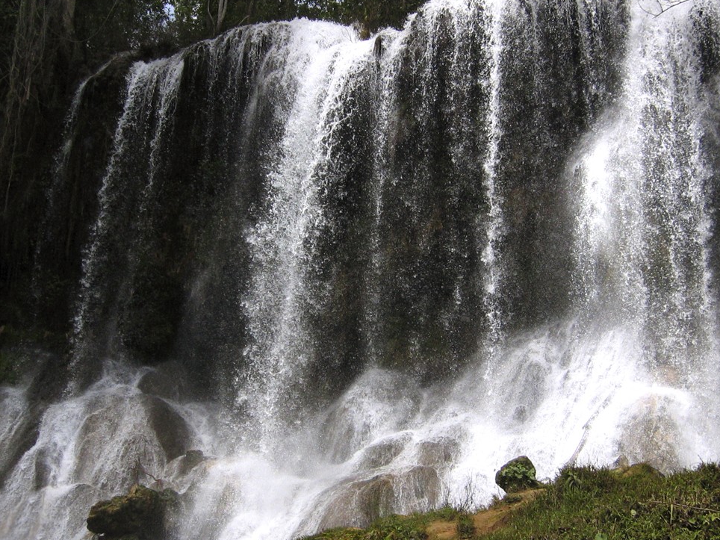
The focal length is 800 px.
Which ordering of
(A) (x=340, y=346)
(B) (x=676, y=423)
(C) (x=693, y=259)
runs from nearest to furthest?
(B) (x=676, y=423)
(C) (x=693, y=259)
(A) (x=340, y=346)

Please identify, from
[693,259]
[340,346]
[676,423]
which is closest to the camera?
[676,423]

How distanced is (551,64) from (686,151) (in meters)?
2.98

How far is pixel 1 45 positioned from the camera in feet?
54.6

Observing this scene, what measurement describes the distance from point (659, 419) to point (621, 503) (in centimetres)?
447

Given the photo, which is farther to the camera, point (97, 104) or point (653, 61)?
point (97, 104)

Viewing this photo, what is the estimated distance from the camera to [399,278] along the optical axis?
14.4 metres

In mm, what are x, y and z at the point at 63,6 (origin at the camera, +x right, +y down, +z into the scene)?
(-6485, -5777, 17878)

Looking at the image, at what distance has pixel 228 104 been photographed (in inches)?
632

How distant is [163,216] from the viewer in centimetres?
1596

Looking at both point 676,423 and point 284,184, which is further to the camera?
point 284,184

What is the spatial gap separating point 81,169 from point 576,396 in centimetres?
1067

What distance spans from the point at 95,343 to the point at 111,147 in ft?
13.0

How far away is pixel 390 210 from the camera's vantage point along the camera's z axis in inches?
575

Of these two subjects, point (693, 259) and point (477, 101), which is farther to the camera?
point (477, 101)

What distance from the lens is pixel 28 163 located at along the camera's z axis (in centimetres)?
1607

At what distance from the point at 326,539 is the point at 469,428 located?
4.80 meters

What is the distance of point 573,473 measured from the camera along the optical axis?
23.3 feet

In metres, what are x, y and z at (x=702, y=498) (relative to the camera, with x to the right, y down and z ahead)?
(2.42, 1.61, 5.60)

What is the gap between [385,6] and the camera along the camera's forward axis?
18.9 m

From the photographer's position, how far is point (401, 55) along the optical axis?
14862 millimetres

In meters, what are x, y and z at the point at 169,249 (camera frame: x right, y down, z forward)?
(-3.74, -0.40, 15.97)

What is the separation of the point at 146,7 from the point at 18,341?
480 inches
